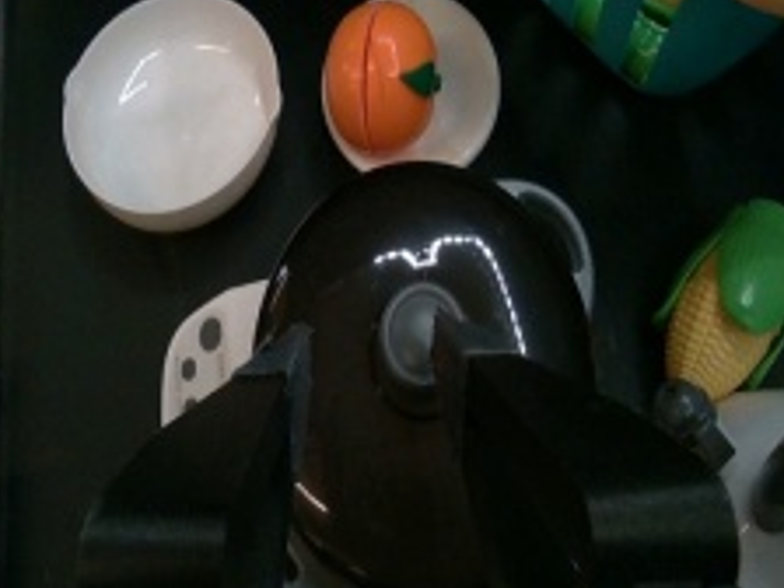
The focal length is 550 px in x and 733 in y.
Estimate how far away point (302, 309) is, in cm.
19.1
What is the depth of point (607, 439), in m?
0.08
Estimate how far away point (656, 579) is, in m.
0.07
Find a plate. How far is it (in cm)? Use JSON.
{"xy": [467, 99], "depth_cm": 31.5}
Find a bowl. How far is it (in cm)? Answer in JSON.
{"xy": [173, 106], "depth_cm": 33.0}
